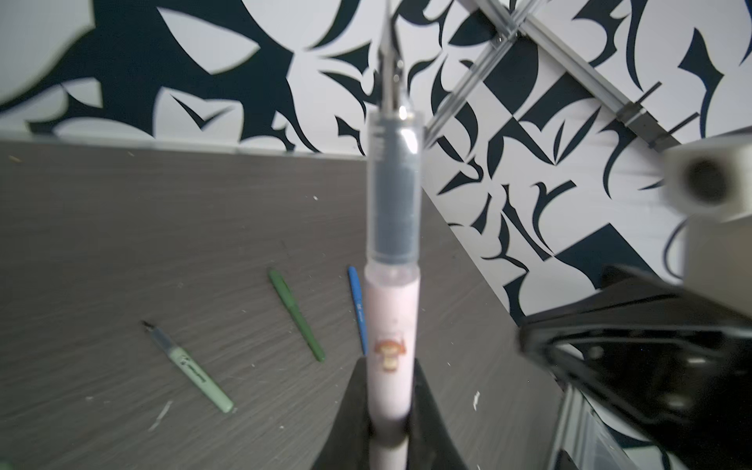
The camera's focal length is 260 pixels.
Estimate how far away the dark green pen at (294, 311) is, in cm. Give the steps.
Real span ≈ 13.9 cm
Edges: (271, 269), (322, 361)
Apparent span = √((322 - 271)² + (361 - 269)²) = 105 px
Depth = focal length · real span / apparent span = 260 · 13.9 / 105 = 34.4 cm
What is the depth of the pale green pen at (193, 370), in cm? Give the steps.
Real span ≈ 12.5 cm
Edges: (144, 321), (231, 409)
Apparent span = √((231 - 144)² + (409 - 321)²) = 124 px
Depth = focal length · real span / apparent span = 260 · 12.5 / 124 = 26.2 cm
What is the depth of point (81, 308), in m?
0.255
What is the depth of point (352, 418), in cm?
6.1
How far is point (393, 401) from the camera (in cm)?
6.1
